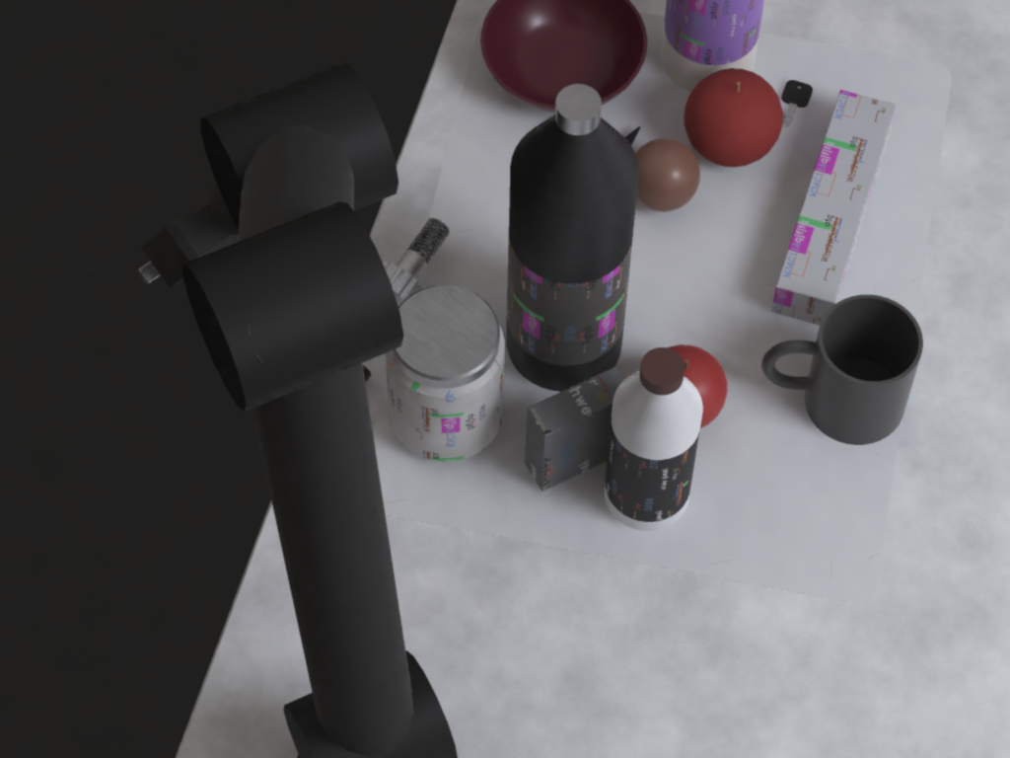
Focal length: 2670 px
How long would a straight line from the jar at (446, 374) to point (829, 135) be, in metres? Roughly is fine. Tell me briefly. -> The distance from the jar at (446, 374) to point (829, 135) is 0.4 metres.
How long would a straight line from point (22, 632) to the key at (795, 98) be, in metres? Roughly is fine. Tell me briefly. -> The distance from point (22, 632) to the key at (795, 98) is 1.0 metres.
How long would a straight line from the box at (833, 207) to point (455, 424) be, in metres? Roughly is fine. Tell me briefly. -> The distance from the box at (833, 207) to point (455, 424) is 0.4 metres.
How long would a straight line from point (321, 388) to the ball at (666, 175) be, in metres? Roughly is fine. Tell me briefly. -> The distance from point (321, 388) to the ball at (666, 175) is 0.7 metres.
